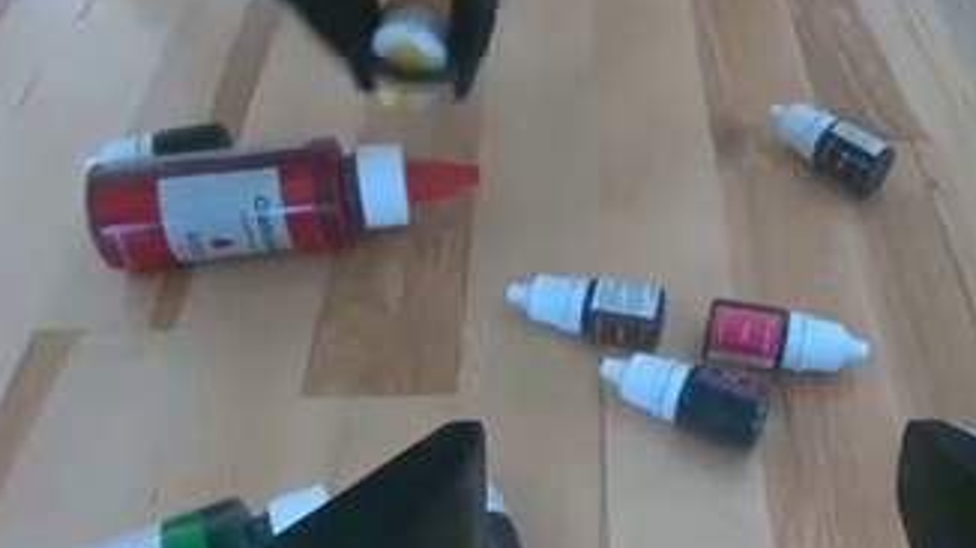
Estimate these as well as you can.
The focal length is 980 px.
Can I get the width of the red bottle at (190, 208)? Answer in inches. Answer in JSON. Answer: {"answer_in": 1.3}
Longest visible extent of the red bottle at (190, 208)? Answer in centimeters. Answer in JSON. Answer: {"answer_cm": 12.1}
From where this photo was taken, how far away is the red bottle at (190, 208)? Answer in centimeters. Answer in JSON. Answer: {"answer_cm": 30.0}
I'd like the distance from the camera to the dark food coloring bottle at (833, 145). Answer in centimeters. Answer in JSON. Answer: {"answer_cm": 34.6}
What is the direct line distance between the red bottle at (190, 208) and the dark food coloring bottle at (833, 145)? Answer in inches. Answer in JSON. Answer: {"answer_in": 8.5}
